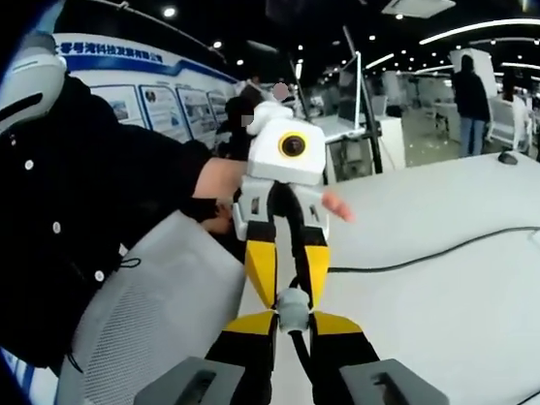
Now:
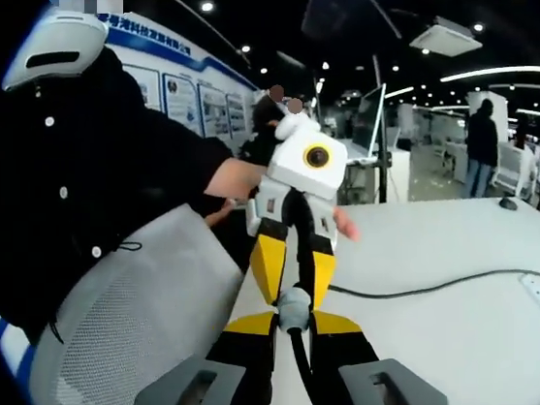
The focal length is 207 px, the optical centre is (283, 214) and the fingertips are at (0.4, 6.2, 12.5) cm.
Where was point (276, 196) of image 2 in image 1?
[260, 194]
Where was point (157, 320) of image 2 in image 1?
[168, 327]
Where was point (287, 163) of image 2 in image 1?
[264, 157]
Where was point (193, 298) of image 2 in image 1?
[199, 300]
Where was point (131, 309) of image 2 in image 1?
[141, 322]
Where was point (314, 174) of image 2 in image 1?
[294, 164]
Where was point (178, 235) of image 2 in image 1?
[175, 242]
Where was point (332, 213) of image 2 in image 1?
[320, 199]
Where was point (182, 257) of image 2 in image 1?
[182, 262]
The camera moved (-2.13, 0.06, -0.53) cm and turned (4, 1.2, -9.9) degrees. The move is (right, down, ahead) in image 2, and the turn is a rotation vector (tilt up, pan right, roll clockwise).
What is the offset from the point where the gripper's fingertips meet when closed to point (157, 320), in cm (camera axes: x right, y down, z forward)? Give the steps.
Match in image 1: (168, 327)
Lens distortion: too large to triangulate
Depth by eye ≈ 21.7 cm
Right of the camera ≈ -17.3 cm
Down from the camera ≈ 14.6 cm
From the fingertips = (right, down, depth) - fingertips = (-17.3, 14.6, 21.7) - (0.4, 6.2, 12.5) = (-17.7, 8.4, 9.2) cm
Would closing now pinch that exact spot? no
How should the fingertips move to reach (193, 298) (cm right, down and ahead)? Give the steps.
Match in image 1: (199, 300)
Lens distortion: too large to triangulate
Depth by eye ≈ 28.8 cm
Right of the camera ≈ -14.5 cm
Down from the camera ≈ 13.6 cm
From the fingertips = (right, down, depth) - fingertips = (-14.5, 13.6, 28.8) - (0.4, 6.2, 12.5) = (-14.9, 7.4, 16.3) cm
Would closing now pinch that exact spot? no
